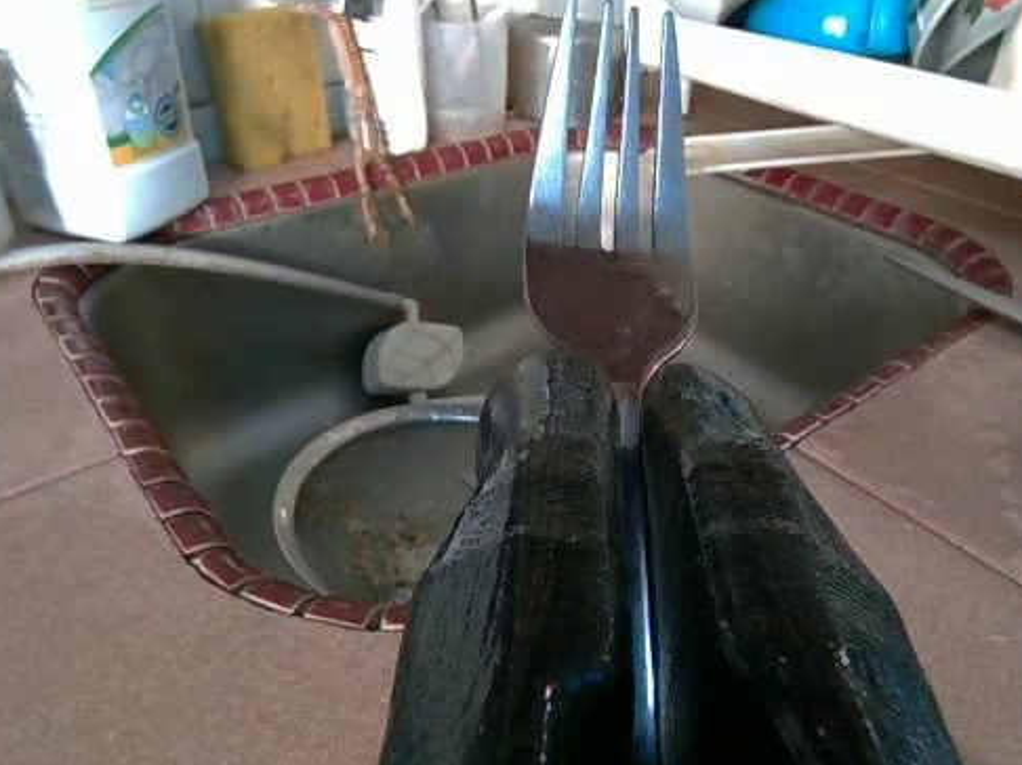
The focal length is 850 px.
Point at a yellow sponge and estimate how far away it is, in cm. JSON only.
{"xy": [263, 57], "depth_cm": 50.6}
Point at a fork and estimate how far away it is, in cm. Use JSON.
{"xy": [610, 288], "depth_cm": 11.5}
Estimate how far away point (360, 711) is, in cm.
20.8
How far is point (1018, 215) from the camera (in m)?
0.49
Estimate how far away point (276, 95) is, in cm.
51.9
